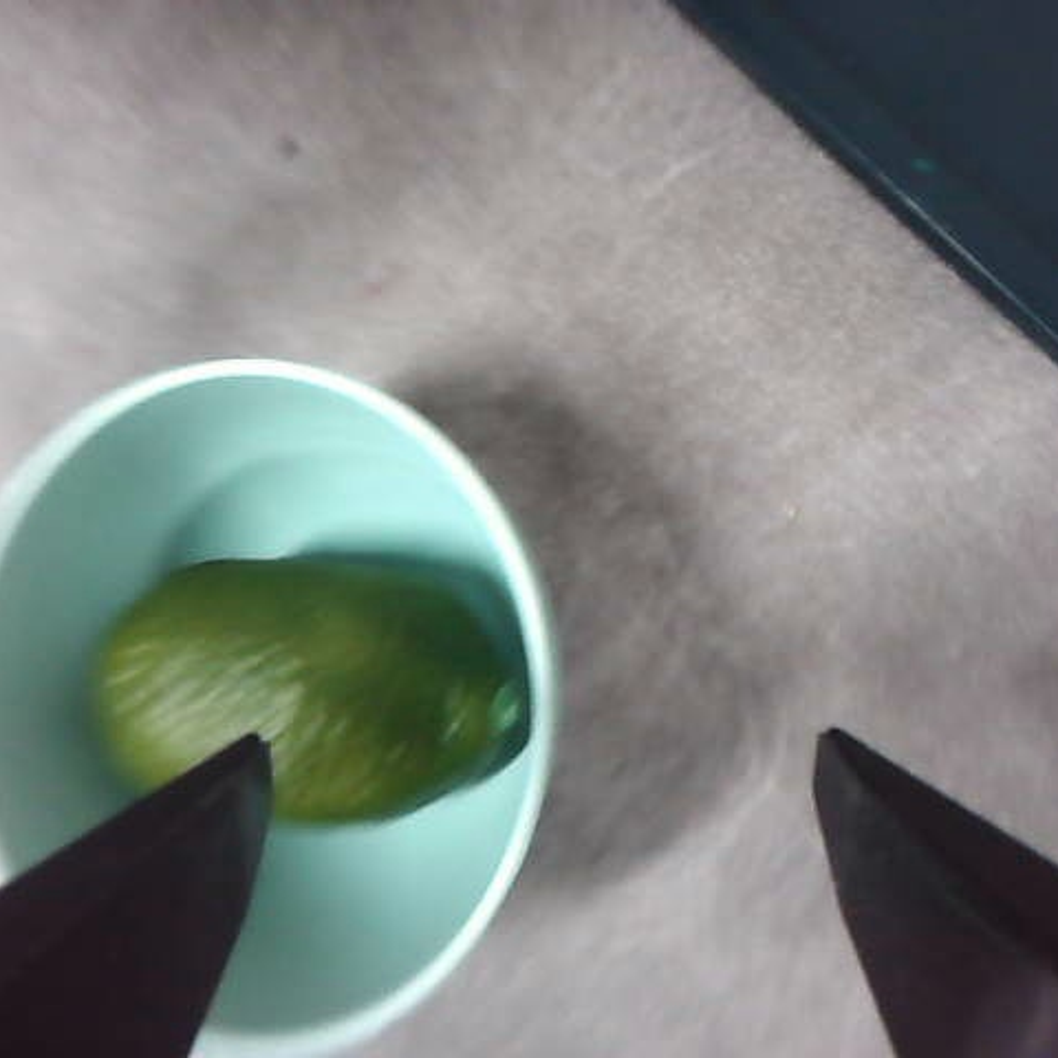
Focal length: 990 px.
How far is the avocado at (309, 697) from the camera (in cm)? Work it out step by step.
Physical span ≈ 5.1 cm
Edge pixels: (309, 558), (309, 825)
Span in pixels = 825 - 558 = 267 px
Distance from the camera = focal length · physical span / span in pixels = 990 · 5.1 / 267 = 18.9 cm
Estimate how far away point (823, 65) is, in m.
0.205
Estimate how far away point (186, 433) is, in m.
0.200
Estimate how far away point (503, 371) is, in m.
0.224
